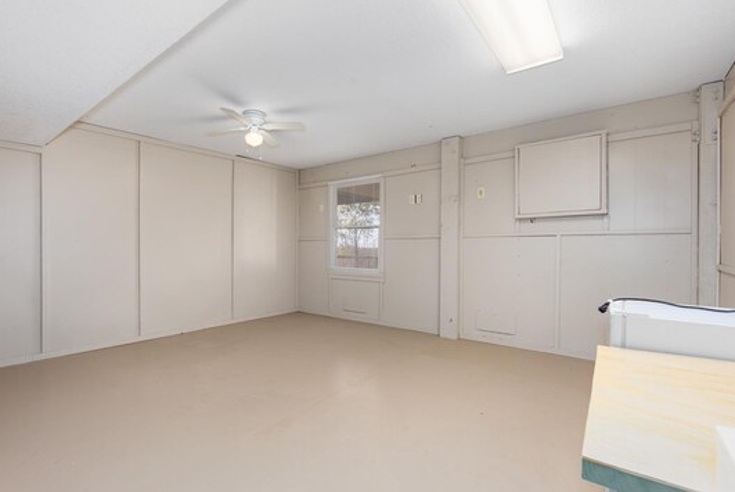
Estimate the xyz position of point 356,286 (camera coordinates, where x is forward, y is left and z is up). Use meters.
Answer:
(5.44, 0.19, -0.62)

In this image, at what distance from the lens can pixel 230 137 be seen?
168 inches

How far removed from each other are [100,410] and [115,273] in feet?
6.69

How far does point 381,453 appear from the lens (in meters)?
1.97

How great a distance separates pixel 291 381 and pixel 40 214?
3.06 meters

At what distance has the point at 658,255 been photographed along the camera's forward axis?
339 centimetres

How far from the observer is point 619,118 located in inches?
139

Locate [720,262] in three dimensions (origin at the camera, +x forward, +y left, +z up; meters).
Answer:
(3.03, -2.80, -0.13)

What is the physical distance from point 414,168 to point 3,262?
460cm

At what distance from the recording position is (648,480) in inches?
23.7

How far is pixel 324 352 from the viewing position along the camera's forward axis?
3.81m

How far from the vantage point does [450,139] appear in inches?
175

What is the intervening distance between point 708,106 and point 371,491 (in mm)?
3835

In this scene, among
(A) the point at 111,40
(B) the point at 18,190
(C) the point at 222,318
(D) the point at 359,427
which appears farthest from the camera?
(C) the point at 222,318

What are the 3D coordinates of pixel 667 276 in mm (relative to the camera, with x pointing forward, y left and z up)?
(3350, -2654, -272)

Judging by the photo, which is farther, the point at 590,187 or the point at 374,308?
the point at 374,308

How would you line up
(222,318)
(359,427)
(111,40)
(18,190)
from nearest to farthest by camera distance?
(111,40)
(359,427)
(18,190)
(222,318)

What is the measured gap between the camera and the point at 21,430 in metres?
2.06

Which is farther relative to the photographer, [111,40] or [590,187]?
[590,187]

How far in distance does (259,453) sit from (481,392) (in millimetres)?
1730

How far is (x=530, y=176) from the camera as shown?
386 cm

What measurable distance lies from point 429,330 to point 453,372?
1468 millimetres

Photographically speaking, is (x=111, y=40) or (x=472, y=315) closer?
(x=111, y=40)
